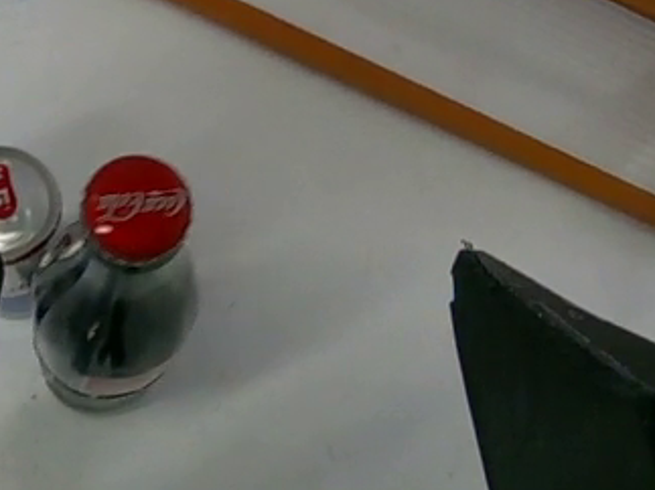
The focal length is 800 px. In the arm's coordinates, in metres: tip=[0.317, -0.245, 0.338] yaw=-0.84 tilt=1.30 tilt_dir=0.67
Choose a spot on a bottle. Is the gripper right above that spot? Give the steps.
Bottle: at (116, 290)
Spot straight below the gripper: (138, 379)
Error right in the image ≈ -0.014 m
Error up in the image ≈ 0.014 m
Image right, in the arm's axes = (cos(yaw), sin(yaw)) = (cos(-0.84), sin(-0.84)) = (0.667, -0.745)
Image up, in the arm's axes = (-sin(yaw), cos(yaw)) = (0.745, 0.667)
Move = error right × image right + error up × image up = -0.014 × (0.667, -0.745) + 0.014 × (0.745, 0.667) = (0.001, 0.020) m
Target = tip + move = (0.317, -0.245) + (0.001, 0.020) = (0.318, -0.225) m
Length of the move = √(0.001² + 0.020²) = 0.02002 m
Lined up (within 0.02 m)? 0.02002 ≥ 0.02, so no
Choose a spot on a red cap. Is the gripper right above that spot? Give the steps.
Red cap: at (138, 209)
Spot straight below the gripper: (138, 379)
Error right in the image ≈ -0.013 m
Error up in the image ≈ 0.023 m
Image right, in the arm's axes = (cos(yaw), sin(yaw)) = (cos(-0.84), sin(-0.84)) = (0.667, -0.745)
Image up, in the arm's axes = (-sin(yaw), cos(yaw)) = (0.745, 0.667)
Move = error right × image right + error up × image up = -0.013 × (0.667, -0.745) + 0.023 × (0.745, 0.667) = (0.008, 0.025) m
Target = tip + move = (0.317, -0.245) + (0.008, 0.025) = (0.325, -0.220) m
Length of the move = √(0.008² + 0.025²) = 0.026 m
Lined up (within 0.02 m)? 0.026 ≥ 0.02, so no
